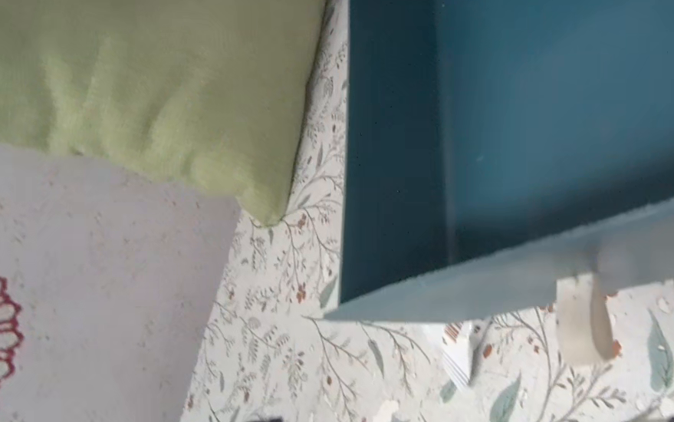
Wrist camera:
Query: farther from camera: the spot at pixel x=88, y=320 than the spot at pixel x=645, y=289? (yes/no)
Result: yes
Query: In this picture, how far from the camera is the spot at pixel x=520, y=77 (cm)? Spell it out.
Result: twenty-two centimetres
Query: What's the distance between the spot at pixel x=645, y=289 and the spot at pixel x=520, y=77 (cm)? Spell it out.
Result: eleven centimetres
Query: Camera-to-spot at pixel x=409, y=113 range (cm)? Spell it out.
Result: twenty-five centimetres
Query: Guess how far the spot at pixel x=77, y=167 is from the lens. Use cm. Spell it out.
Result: seventy-four centimetres
